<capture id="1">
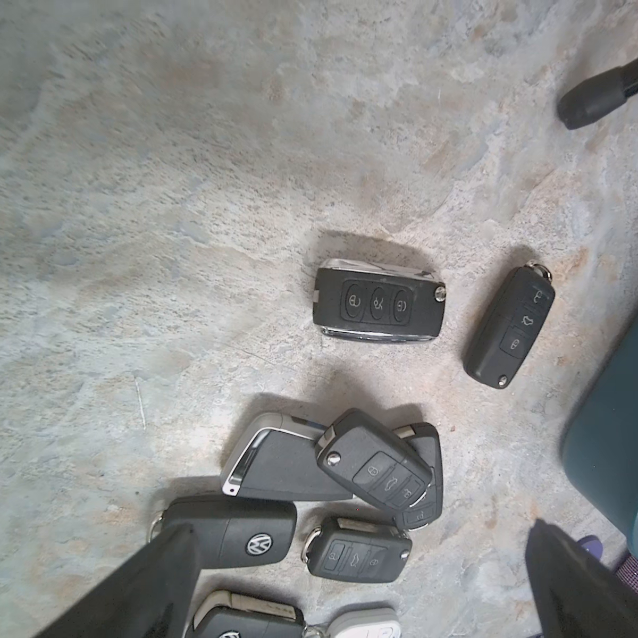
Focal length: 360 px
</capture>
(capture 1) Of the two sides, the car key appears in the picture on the right.
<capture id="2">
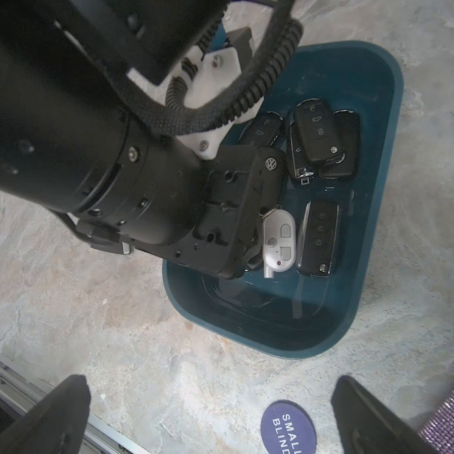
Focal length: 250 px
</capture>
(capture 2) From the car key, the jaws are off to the left as seen in the photo.
